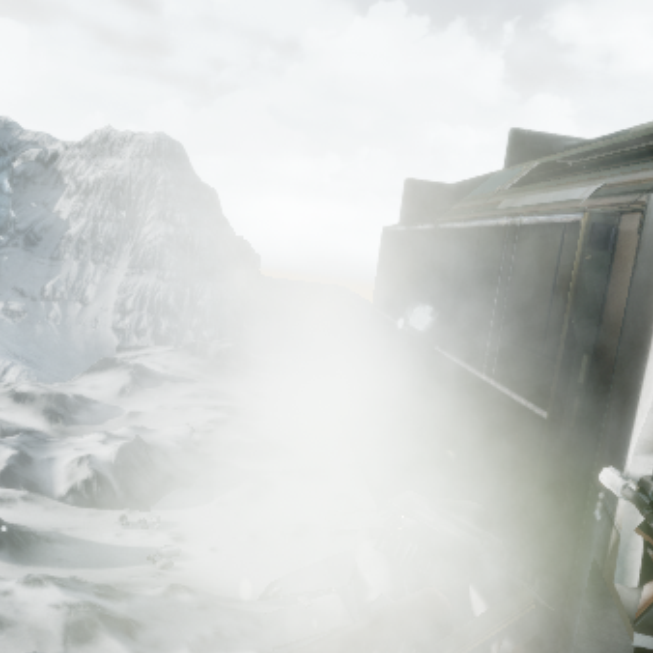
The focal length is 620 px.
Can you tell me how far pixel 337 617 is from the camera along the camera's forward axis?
389 centimetres

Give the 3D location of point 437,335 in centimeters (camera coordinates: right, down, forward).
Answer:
(131, 11, 727)

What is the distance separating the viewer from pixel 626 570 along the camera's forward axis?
2.77 m

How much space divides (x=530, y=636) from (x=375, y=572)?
1.22 m

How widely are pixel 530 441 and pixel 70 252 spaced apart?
40.2 ft

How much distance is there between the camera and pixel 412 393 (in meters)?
8.07

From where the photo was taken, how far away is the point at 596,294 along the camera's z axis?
4.35m

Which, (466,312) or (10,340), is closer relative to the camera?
(466,312)

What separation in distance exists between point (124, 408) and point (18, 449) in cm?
257

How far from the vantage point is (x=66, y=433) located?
24.5 feet

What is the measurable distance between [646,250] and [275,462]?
4.79 m

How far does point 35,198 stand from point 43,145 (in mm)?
3351

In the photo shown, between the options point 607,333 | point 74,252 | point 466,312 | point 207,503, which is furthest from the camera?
point 74,252

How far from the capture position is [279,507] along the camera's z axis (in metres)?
5.92

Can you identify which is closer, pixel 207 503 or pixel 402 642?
pixel 402 642

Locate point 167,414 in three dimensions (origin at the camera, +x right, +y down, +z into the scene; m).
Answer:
(-2.15, 1.20, 8.31)

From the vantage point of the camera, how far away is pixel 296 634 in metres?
3.77

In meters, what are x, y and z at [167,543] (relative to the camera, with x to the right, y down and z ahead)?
(-1.31, 1.80, 5.05)

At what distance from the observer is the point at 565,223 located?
177 inches

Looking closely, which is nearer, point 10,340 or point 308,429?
point 308,429

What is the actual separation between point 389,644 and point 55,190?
15632mm

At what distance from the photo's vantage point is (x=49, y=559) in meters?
4.52

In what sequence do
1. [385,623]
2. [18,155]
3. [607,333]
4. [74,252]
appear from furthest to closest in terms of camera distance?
[18,155], [74,252], [607,333], [385,623]
